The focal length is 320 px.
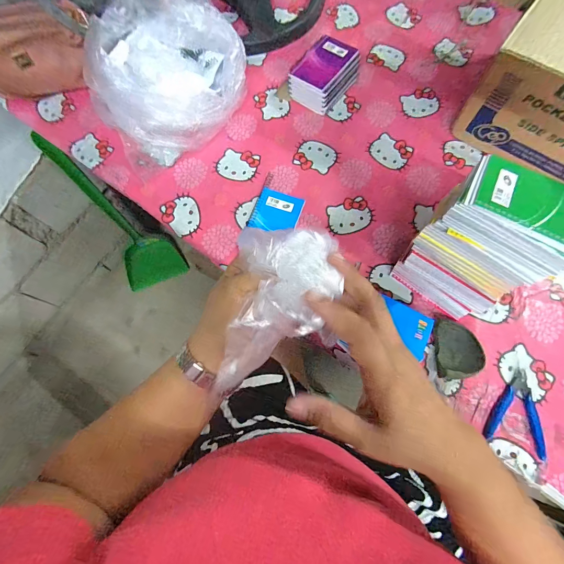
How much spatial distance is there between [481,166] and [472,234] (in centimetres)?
7.7

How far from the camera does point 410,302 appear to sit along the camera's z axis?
1.792ft

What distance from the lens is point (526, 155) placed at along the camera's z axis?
0.584 meters

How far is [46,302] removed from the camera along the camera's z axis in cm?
109.4

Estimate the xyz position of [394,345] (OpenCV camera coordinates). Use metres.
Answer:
(0.080, 0.045, 0.226)

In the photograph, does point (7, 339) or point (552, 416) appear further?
point (7, 339)

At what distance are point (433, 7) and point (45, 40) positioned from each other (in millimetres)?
828

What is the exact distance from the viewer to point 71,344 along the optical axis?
1.224 m

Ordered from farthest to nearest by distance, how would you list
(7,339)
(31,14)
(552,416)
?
(7,339), (31,14), (552,416)

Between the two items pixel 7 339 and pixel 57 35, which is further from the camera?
pixel 7 339

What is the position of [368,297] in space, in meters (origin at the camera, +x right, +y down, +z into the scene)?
(0.063, 0.012, 0.232)

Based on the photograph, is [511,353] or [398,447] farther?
[511,353]

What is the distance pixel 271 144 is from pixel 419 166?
11.64 inches

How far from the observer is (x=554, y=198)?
0.348 metres

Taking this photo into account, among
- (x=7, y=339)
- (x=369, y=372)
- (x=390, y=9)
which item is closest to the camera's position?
(x=369, y=372)

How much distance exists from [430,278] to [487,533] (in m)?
0.322

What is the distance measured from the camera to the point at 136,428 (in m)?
0.277

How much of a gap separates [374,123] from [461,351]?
0.474 metres

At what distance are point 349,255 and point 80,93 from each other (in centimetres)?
66.3

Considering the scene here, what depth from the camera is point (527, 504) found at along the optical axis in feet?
0.769

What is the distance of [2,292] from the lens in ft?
3.096

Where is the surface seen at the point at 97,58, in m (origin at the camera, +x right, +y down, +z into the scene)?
(-0.303, -0.367, 0.524)

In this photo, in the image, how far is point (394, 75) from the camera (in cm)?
69.5
